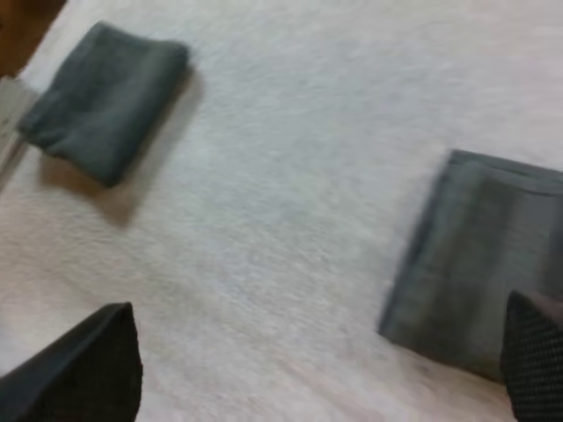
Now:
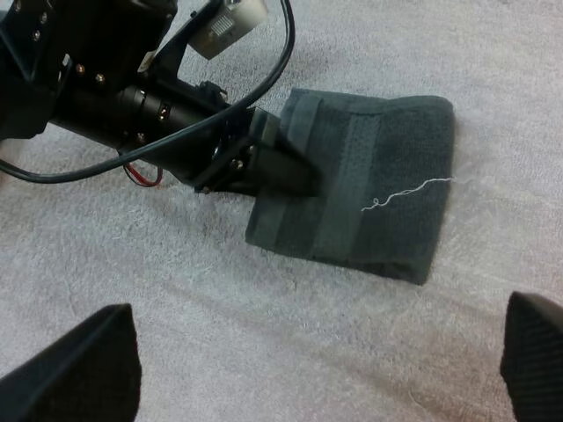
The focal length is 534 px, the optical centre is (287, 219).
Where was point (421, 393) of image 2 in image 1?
out of view
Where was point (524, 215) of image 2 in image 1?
out of view
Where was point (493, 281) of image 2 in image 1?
out of view
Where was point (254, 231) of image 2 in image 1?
[387, 321]
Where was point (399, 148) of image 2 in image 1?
out of view
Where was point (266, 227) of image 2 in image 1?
[401, 318]
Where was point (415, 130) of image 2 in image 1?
out of view
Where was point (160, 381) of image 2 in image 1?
out of view
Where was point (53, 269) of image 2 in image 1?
[164, 323]
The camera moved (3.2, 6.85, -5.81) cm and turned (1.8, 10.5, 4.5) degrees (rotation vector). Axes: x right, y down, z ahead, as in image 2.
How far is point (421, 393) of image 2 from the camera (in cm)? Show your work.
Same point in image 1: out of view, so can't triangulate
Estimated depth ≈ 38.9 cm
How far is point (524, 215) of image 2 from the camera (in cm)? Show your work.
Same point in image 1: out of view, so can't triangulate
Estimated depth ≈ 41.3 cm
